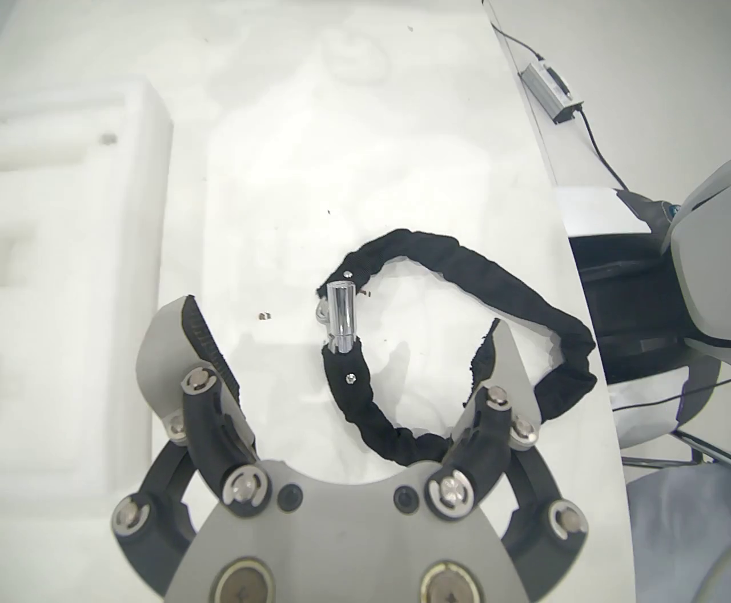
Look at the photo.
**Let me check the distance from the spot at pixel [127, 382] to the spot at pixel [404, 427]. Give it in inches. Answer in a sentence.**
The 3D distance between the spot at pixel [127, 382] and the spot at pixel [404, 427] comes to 7.3 inches.

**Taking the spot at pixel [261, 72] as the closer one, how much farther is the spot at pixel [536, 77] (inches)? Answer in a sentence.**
The range offset of the spot at pixel [536, 77] beyond the spot at pixel [261, 72] is 31.4 inches.

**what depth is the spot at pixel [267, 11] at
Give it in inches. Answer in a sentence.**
From where the picture was taken, the spot at pixel [267, 11] is about 11.1 inches away.

